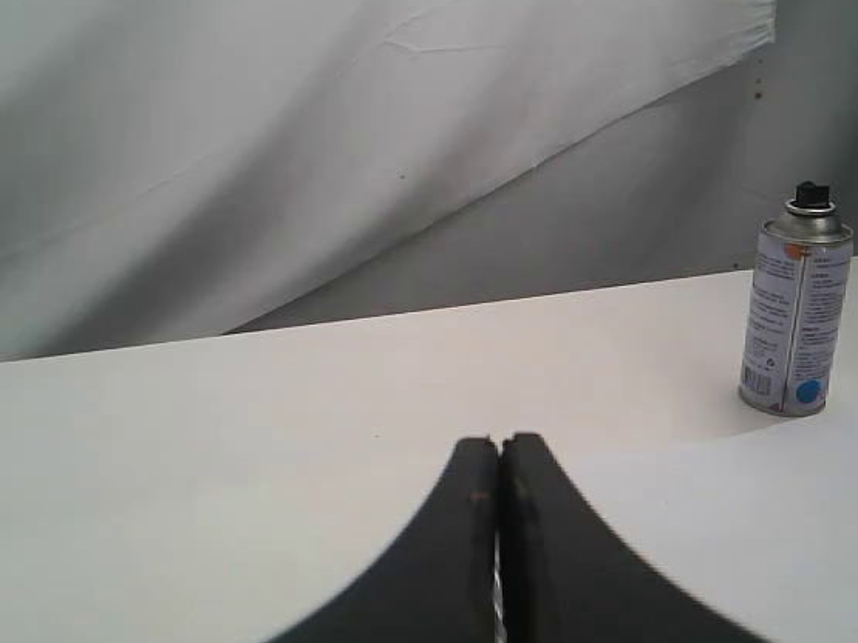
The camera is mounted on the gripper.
Q: How far do the fingertips need to slide left or right to match up with the can?
A: right: 20.3 centimeters
Q: What is the remaining forward travel for the fingers to reach the can?
A: 37.5 centimeters
